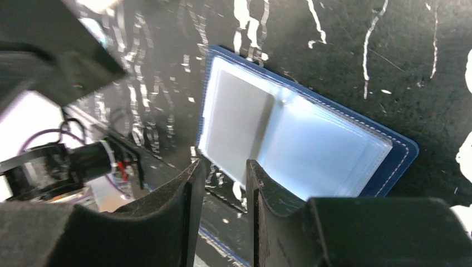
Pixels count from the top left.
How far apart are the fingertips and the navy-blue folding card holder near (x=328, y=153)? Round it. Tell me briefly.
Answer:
It measures 6 cm.
